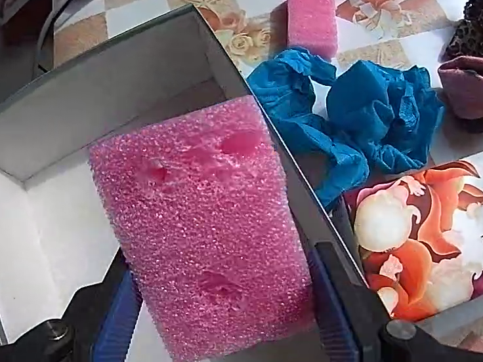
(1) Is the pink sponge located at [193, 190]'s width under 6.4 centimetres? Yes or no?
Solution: yes
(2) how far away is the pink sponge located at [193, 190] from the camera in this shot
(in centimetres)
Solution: About 10.1 centimetres from the camera.
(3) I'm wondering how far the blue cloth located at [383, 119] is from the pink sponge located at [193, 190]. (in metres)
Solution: 0.213 metres
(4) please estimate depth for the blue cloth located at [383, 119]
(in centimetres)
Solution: Estimated at 27.3 centimetres.
